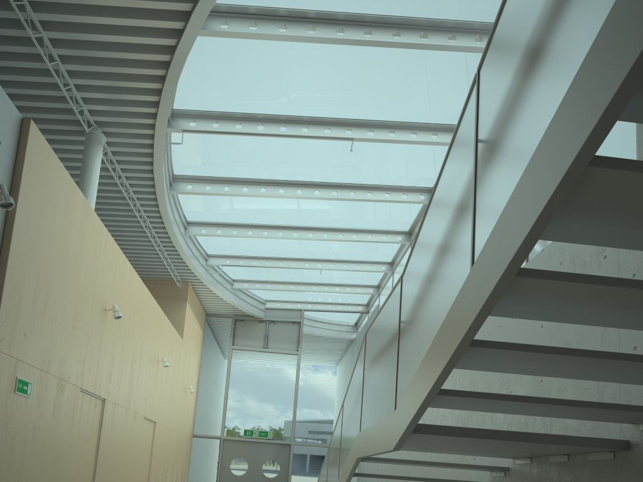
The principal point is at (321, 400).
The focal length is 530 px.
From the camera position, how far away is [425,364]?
290 cm

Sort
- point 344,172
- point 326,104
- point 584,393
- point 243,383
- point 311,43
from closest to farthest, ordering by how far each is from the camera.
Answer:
point 584,393, point 311,43, point 326,104, point 344,172, point 243,383

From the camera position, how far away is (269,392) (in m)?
15.3

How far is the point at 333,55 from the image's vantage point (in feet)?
20.0

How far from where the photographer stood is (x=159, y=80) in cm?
583

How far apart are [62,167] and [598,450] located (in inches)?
217

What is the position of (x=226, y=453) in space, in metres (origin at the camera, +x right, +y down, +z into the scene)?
(-2.66, 1.49, 15.01)

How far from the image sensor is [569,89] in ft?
5.11

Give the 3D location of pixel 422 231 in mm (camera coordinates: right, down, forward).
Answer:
(625, -1041, 3289)

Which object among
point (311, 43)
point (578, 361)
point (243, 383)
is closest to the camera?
point (578, 361)

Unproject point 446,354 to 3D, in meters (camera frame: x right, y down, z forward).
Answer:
(0.59, -0.22, 2.53)

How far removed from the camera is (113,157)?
7283 mm

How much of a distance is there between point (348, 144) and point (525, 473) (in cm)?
547

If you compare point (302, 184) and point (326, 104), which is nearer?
point (326, 104)

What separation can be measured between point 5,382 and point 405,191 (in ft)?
23.0

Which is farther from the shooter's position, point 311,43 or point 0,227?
point 311,43

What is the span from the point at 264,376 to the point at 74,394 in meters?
9.31

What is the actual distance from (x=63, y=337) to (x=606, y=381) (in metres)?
5.16

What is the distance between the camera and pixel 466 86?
21.6 ft

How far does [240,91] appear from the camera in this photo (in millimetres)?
6686

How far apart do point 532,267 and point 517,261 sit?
369cm

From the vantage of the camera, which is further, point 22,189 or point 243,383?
point 243,383

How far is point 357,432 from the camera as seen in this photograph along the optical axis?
5.32 metres
